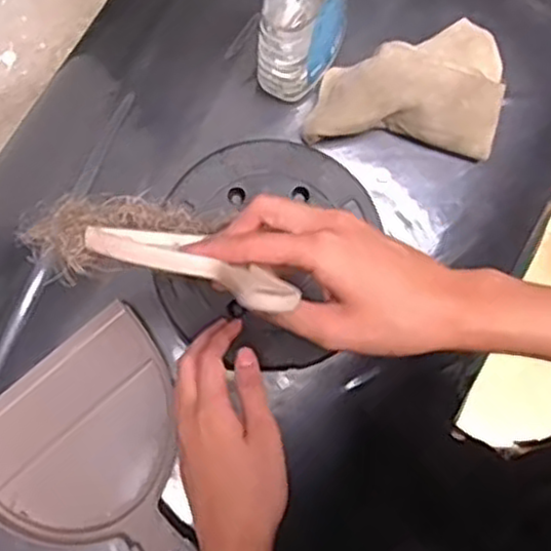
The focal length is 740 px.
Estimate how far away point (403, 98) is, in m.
0.587
